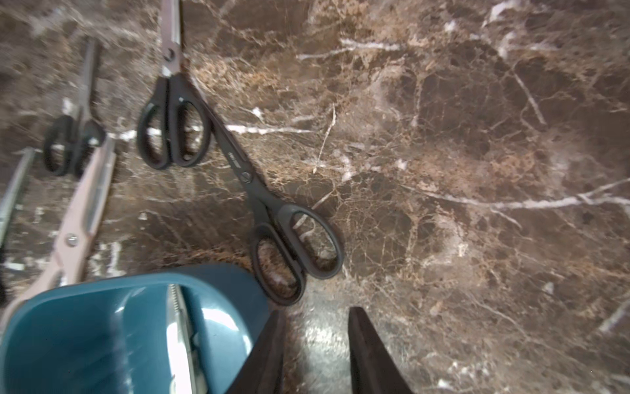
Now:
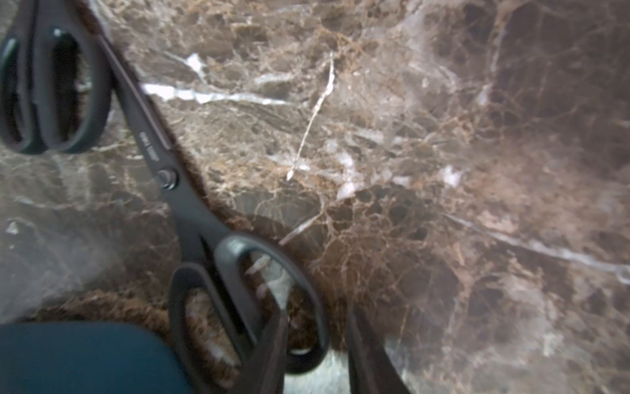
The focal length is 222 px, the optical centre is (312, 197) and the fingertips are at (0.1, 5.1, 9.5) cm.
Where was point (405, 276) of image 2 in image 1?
[382, 221]
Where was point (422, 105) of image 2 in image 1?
[383, 128]
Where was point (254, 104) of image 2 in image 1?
[292, 133]
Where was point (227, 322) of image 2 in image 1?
[286, 254]
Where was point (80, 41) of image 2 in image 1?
[194, 103]
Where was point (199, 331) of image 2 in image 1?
[265, 267]
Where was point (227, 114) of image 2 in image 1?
[277, 139]
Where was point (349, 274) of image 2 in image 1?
[351, 223]
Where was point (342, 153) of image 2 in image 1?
[342, 156]
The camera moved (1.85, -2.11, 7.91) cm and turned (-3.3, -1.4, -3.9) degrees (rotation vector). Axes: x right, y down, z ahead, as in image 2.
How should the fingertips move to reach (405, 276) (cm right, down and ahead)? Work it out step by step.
Match in image 1: (382, 221)
Lens distortion: small
With the camera's turn undone = (382, 221) rotated by (3.3, 1.4, 3.9) degrees = (386, 213)
Disparity in y = 213 - 276 = -63 px
Pixels from centre = 213 - 197 = 16 px
Depth = (focal length * move down - pixels from centre * move ahead) / disparity = (222 * (-2.11) - 16 * 7.91) / (-63) = (-468.42 - 126.56) / (-63) = -594.98 / (-63) = 9.4 cm
Right of the camera: about 4.0 cm
Down from the camera: about 3.2 cm
From the fingertips = (right, down, depth) - fingertips = (4.0, 3.2, 9.4) - (0.1, 5.1, 9.5) = (3.9, -1.9, -0.1) cm
Between the fingers? maybe
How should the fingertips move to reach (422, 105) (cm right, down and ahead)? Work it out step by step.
Match in image 1: (383, 128)
Lens distortion: small
With the camera's turn undone = (383, 128) rotated by (3.3, 1.4, 3.9) degrees = (396, 118)
Disparity in x = 396 - 422 = -26 px
Pixels from centre = 396 - 312 = 84 px
Depth = (focal length * move right - pixels from centre * move ahead) / disparity = (222 * 1.85 - 84 * 7.91) / (-26) = (410.7 - 664.44) / (-26) = -253.74 / (-26) = 9.8 cm
Right of the camera: about 4.9 cm
Down from the camera: about -3.8 cm
From the fingertips = (right, down, depth) - fingertips = (4.9, -3.8, 9.8) - (0.1, 5.1, 9.5) = (4.8, -8.9, 0.3) cm
Between the fingers? no
